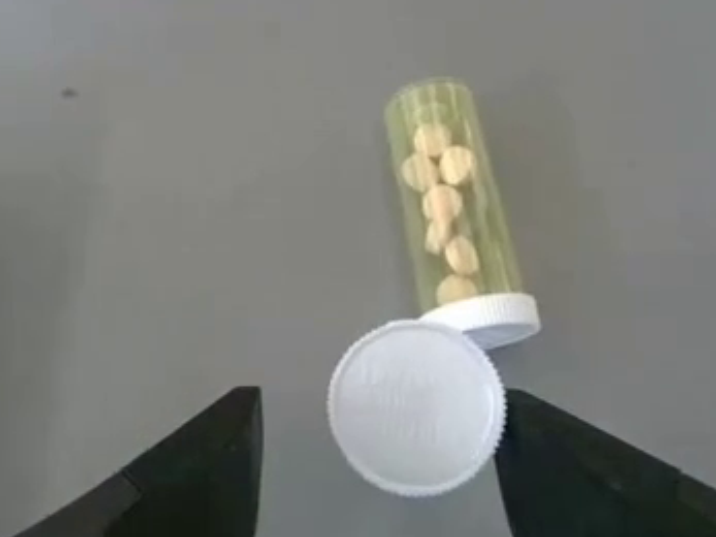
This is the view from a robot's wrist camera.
**Question:** With the gripper opened to 2 inches, will the yellowish bottle at (475, 300) fit between the fingers?
**Answer:** Yes.

**Question:** longest dimension the yellowish bottle at (475, 300)
Answer in inches.
**Answer:** 2.7 inches.

**Question:** Tell me: the yellowish bottle at (475, 300) or the white cap at (417, 397), which is nearer the camera?
**Answer:** The white cap.

